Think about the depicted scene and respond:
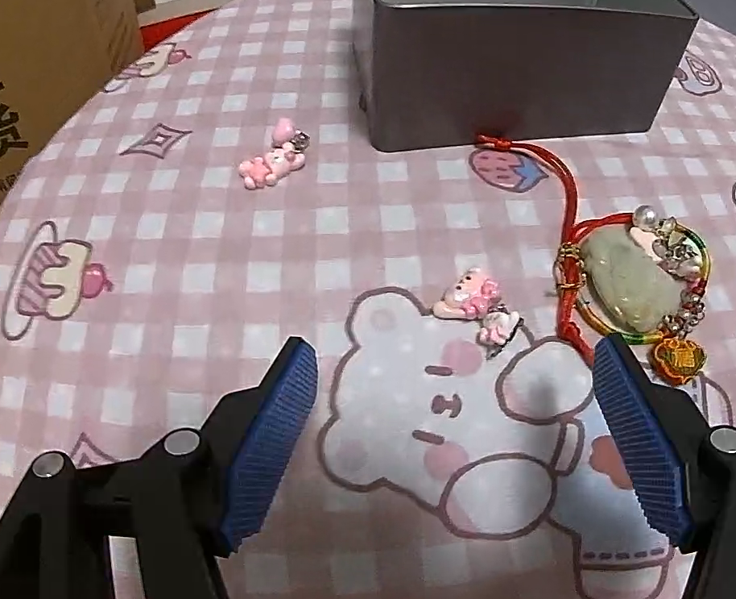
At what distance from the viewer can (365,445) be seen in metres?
0.14

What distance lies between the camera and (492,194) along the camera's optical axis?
18.8 cm

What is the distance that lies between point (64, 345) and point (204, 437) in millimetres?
105

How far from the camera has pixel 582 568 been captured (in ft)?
0.39

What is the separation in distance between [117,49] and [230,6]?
601mm

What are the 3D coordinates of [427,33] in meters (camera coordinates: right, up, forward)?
(0.019, 0.091, 0.153)

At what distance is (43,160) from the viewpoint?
7.96 inches

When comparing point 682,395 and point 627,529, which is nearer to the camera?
point 682,395

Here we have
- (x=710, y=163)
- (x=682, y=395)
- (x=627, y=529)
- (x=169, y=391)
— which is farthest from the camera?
(x=710, y=163)

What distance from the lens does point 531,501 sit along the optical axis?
0.425ft

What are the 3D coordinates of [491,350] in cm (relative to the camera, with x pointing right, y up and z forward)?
(3.9, -1.7, 15.5)

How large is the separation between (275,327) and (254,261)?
0.03m

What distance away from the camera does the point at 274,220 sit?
18.3 centimetres

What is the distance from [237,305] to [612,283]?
0.422ft

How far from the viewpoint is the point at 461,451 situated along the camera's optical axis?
139 mm

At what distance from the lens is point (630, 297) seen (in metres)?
0.15

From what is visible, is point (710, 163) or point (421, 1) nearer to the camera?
point (710, 163)

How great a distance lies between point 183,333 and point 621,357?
13.1 centimetres

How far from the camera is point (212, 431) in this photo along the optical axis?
0.293ft

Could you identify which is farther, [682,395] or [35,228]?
[35,228]

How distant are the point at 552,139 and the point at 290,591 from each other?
204mm

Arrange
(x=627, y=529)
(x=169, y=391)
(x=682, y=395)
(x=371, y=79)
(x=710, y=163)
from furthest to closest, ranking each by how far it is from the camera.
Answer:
(x=710, y=163), (x=371, y=79), (x=169, y=391), (x=627, y=529), (x=682, y=395)

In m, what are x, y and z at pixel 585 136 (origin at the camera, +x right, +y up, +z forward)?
(0.100, 0.074, 0.206)
